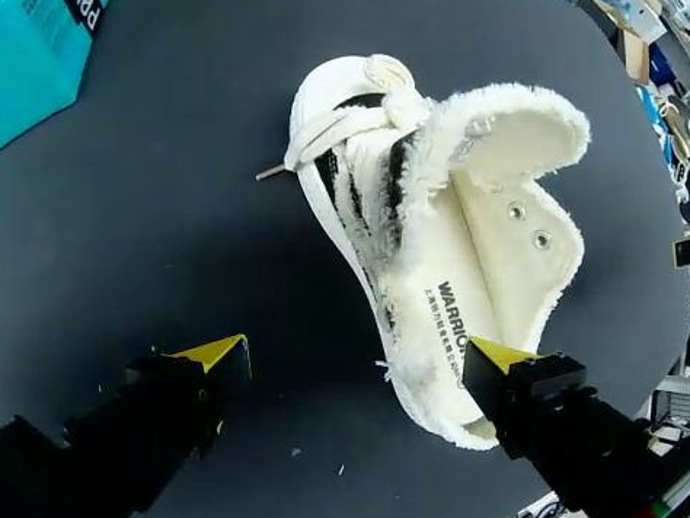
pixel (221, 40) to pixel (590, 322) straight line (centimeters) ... 42.5
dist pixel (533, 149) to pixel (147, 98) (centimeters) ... 26.3
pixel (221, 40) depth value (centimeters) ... 20.0
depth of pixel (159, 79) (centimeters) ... 18.8
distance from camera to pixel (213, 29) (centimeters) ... 20.0
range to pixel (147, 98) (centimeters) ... 18.6
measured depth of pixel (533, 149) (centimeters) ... 9.0
